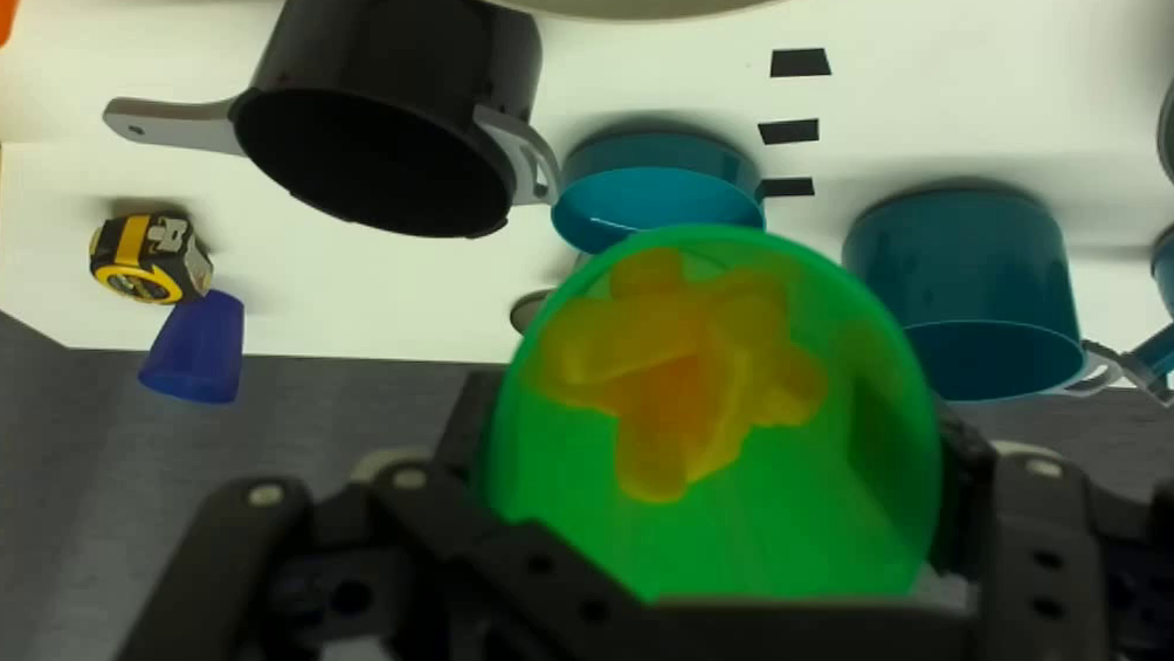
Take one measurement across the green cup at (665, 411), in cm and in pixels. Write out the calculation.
Actual size: about 7.1 cm
Edge pixels: (493, 413), (934, 410)
Size in pixels = sqrt((934 - 493)^2 + (413 - 410)^2) = 441 px
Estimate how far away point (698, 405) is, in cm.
16.4
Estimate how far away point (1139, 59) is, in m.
0.34
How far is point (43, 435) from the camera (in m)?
1.14
